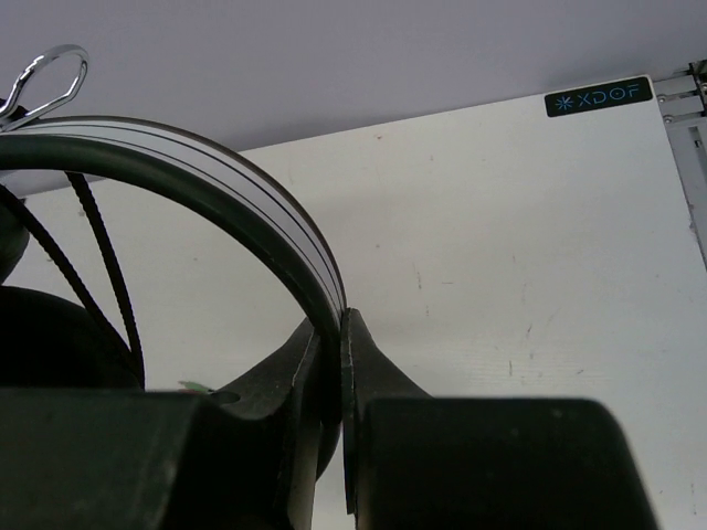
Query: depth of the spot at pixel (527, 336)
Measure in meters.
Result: 0.441 meters
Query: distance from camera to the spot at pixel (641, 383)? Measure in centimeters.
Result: 39.6 centimeters
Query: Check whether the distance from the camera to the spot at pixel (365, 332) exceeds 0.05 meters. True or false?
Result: True
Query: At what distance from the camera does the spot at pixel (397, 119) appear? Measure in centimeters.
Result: 58.5 centimeters
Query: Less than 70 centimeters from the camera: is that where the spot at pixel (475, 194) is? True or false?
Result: True
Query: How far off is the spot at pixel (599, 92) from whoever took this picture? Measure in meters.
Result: 0.503 meters
